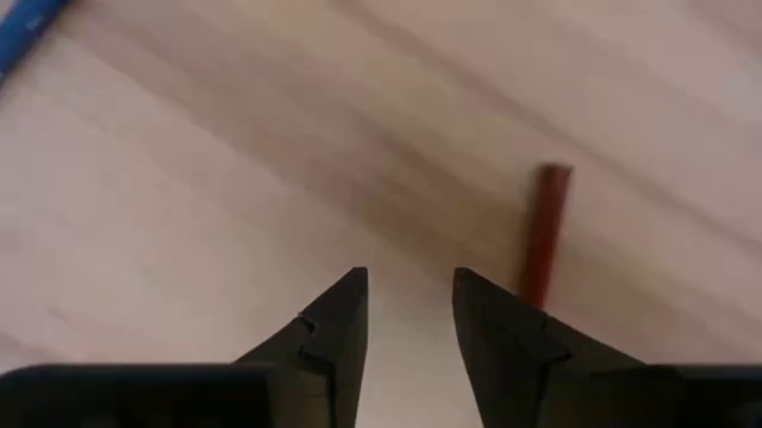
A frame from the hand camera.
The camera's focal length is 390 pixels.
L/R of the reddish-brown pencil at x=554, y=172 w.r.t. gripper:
Right
